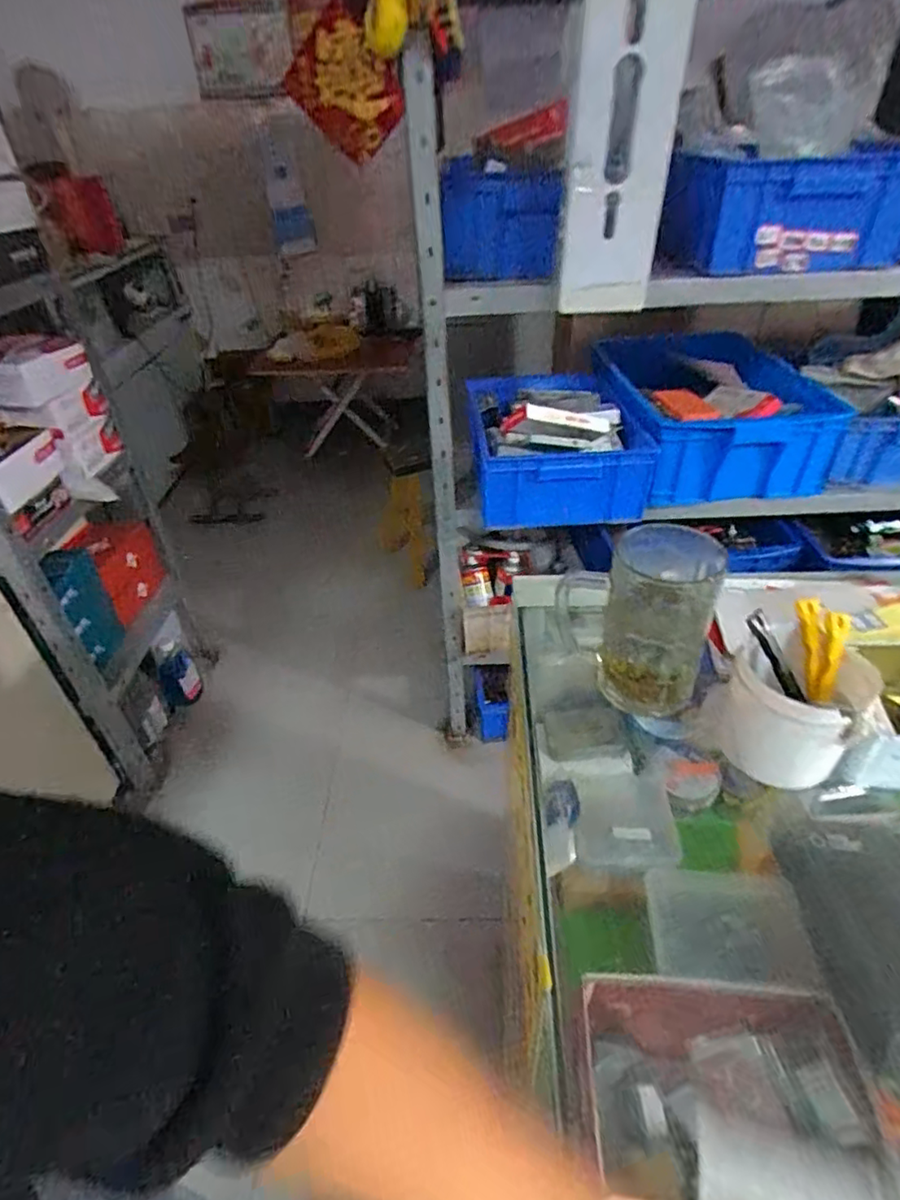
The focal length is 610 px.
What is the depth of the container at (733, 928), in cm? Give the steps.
Edges: (647, 919), (806, 934)
True span: about 14.9 cm
Apparent span = sqrt((806 - 647)^2 + (934 - 919)^2) = 160 px
Depth = focal length * true span / apparent span = 610 * 14.9 / 160 = 56.8 cm
